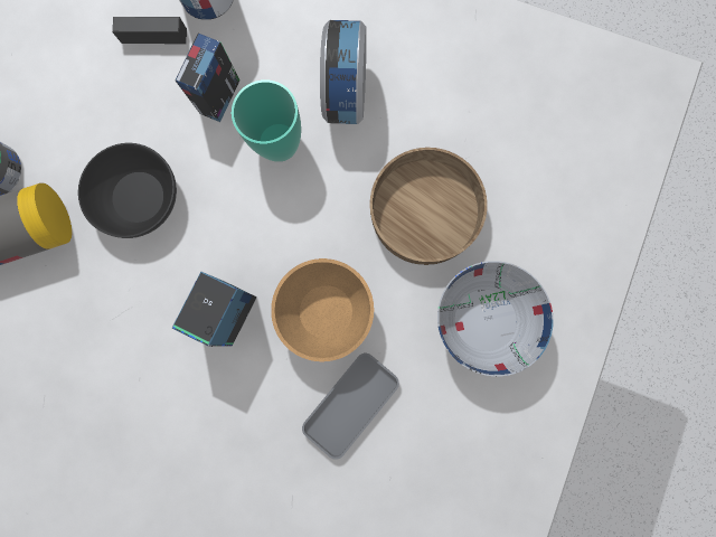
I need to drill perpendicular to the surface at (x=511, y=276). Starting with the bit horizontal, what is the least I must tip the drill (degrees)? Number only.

23

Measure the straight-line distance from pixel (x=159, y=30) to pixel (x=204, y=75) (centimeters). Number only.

10.2

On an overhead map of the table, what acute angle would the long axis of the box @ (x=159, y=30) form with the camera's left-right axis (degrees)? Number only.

1

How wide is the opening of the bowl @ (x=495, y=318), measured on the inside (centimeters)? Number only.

9.2

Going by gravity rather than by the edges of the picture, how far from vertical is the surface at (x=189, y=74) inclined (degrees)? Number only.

90

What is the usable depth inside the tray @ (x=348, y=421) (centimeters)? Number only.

0.8

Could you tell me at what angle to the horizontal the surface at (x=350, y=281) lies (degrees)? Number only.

68

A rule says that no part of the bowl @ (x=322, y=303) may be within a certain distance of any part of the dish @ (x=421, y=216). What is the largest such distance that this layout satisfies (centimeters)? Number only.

3.7

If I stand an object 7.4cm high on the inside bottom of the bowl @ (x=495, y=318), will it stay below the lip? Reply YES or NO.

NO

